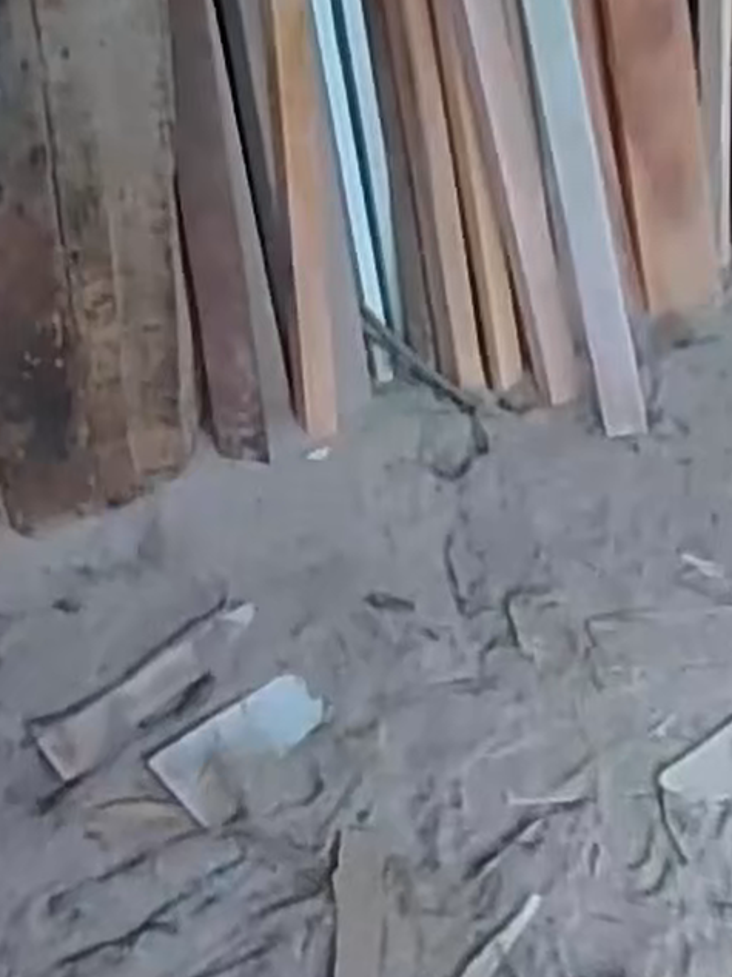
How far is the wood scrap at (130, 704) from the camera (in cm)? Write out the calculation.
Endpoints: (40, 756), (254, 616)
Real size ≈ 37.4 cm
Size in the image = √((254 − 40)² + (756 − 616)²) = 256 px
Focal length ≈ 1230 px
Depth = focal length × real size ÷ size in the image = 1230 × 37.4 ÷ 256 = 179.7 cm
